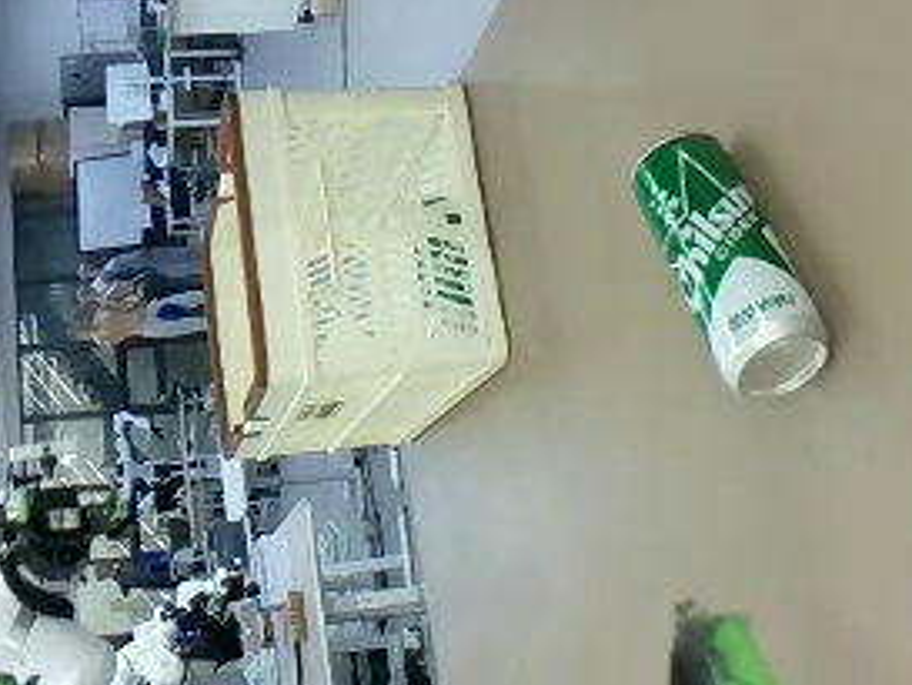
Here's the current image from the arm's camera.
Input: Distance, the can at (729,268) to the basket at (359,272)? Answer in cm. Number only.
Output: 46.0
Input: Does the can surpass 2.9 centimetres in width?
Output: yes
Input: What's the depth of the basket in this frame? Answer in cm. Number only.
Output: 95.7
